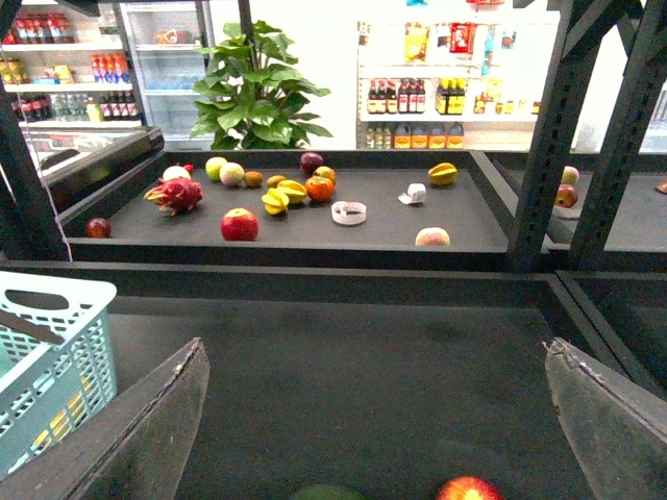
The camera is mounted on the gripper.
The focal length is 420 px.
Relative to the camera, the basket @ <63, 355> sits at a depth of 488 mm.
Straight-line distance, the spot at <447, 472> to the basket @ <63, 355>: 497 mm.
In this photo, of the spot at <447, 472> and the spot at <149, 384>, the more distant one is the spot at <447, 472>.
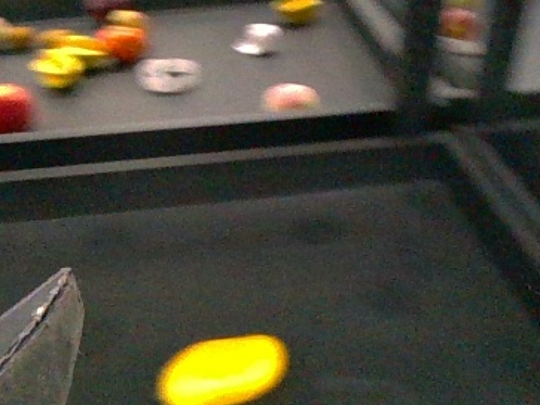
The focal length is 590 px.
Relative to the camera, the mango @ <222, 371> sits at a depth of 573 mm.
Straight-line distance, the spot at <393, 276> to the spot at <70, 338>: 647 mm.
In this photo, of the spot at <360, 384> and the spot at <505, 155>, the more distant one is the spot at <505, 155>.
